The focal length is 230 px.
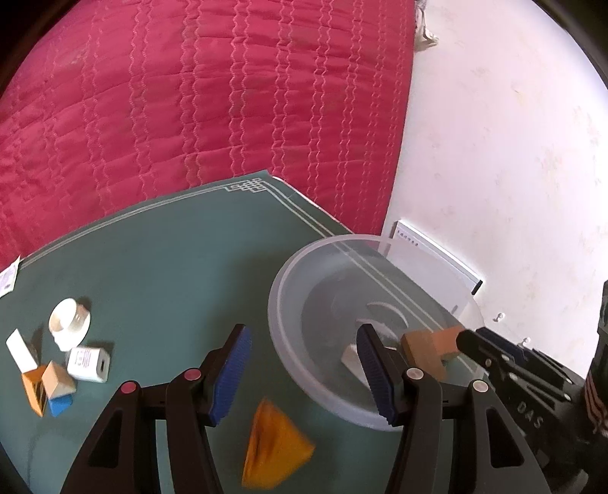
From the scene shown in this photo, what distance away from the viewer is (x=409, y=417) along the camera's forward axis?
0.055 meters

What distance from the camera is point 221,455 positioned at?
122 mm

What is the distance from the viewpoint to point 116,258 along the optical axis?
25.9cm

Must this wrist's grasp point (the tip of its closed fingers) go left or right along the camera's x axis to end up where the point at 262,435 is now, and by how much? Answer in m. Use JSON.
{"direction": "left", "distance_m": 0.031}

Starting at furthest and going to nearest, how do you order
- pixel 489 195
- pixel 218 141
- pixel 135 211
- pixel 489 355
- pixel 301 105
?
pixel 489 195 > pixel 301 105 > pixel 218 141 > pixel 135 211 > pixel 489 355

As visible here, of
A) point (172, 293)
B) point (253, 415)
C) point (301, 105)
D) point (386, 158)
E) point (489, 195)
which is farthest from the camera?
point (386, 158)

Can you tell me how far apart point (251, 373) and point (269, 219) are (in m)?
0.243

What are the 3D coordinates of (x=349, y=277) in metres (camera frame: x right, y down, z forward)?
(0.053, 0.014, 0.275)

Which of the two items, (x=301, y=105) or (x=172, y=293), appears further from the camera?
(x=301, y=105)

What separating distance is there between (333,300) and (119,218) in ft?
1.356

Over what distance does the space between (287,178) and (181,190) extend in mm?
257

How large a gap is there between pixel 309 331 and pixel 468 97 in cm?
79.4

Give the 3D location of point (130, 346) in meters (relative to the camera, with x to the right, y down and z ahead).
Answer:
(-0.172, 0.079, 0.174)

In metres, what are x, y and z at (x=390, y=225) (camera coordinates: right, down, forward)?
(0.355, -0.168, 0.918)

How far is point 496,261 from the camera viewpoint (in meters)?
0.574

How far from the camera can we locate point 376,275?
0.284 metres

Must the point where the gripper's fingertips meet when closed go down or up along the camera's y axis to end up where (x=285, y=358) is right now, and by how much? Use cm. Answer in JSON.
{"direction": "down", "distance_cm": 3.2}

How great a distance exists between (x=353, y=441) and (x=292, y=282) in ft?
0.509

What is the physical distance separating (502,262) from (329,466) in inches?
30.23

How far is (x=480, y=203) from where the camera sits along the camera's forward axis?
1.859 feet

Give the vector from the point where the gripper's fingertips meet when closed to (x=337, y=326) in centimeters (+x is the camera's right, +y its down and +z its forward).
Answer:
(3.2, 2.4, 9.4)

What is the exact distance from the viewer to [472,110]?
45.5cm

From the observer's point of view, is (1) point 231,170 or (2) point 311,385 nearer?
(2) point 311,385

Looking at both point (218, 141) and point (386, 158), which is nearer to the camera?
point (218, 141)

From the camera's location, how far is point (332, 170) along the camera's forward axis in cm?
60.8

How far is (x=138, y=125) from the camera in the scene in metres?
0.294

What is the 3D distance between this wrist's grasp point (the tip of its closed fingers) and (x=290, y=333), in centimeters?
6.6
